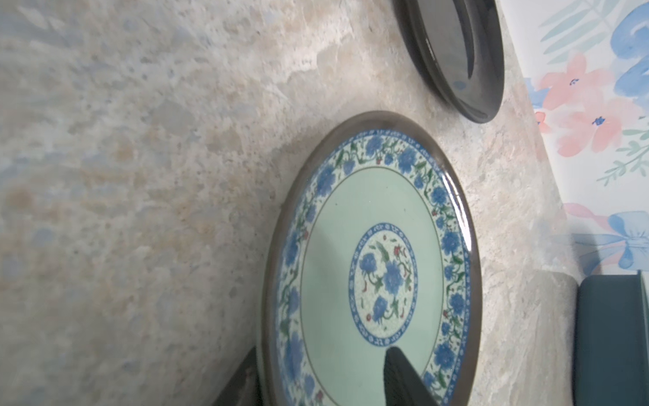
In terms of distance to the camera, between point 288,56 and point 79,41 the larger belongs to point 288,56.
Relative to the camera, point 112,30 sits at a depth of 8.0 cm.
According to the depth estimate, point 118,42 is 8.1 cm from the camera.
